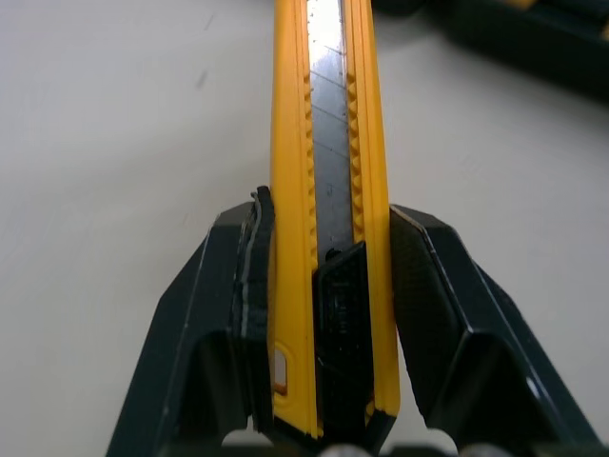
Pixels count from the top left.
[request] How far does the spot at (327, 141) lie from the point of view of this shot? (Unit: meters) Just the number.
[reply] 0.093
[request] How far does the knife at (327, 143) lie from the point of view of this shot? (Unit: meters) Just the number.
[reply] 0.093
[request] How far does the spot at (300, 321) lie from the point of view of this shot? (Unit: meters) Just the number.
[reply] 0.080
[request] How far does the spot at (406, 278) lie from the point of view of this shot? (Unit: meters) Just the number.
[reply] 0.076
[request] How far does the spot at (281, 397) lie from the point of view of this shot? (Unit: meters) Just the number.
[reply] 0.079
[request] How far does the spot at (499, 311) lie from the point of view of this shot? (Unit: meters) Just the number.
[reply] 0.060
